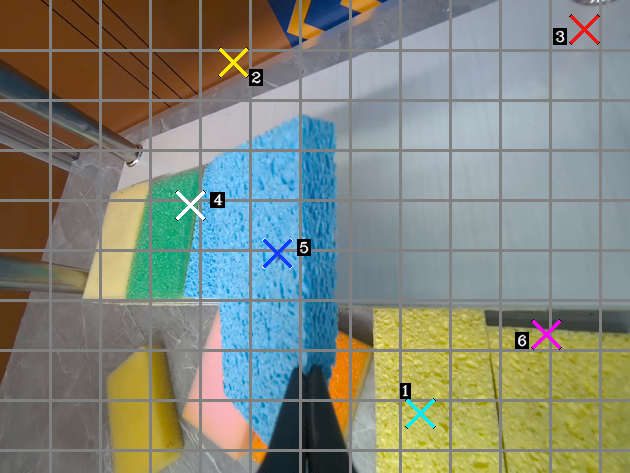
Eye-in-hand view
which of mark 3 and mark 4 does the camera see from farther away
Mark 4.
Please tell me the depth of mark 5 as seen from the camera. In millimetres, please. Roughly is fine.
97 mm.
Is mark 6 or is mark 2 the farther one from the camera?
Mark 2.
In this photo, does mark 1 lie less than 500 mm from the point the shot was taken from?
Yes.
